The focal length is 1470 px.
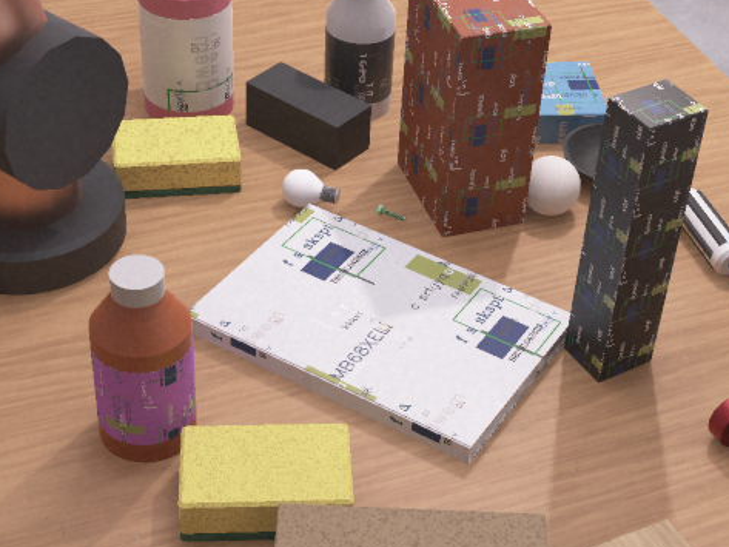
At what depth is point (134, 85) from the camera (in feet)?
3.86

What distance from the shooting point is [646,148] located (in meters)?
0.82

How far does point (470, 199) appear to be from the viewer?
102.7 cm

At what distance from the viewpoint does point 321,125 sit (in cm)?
108.4

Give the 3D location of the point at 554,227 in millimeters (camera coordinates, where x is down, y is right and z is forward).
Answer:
(-33, 136, 1057)

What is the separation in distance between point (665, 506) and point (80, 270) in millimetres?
407

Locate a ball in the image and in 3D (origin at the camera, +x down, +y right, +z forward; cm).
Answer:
(552,185), at (-6.2, 13.3, 103.8)

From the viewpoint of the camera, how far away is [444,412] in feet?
2.91

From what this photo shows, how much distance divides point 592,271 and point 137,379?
0.929ft

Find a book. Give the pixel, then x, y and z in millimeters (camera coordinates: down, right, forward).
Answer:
(384, 330), at (36, 13, 942)

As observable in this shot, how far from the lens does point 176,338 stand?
2.692ft

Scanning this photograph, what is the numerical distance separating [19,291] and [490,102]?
334 millimetres

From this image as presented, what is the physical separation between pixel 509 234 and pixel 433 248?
0.06 metres

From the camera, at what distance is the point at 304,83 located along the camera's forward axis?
3.665 ft

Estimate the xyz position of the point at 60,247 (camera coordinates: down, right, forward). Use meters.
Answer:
(-0.017, -0.197, 0.961)

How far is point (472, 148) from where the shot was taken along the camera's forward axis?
1.00 metres
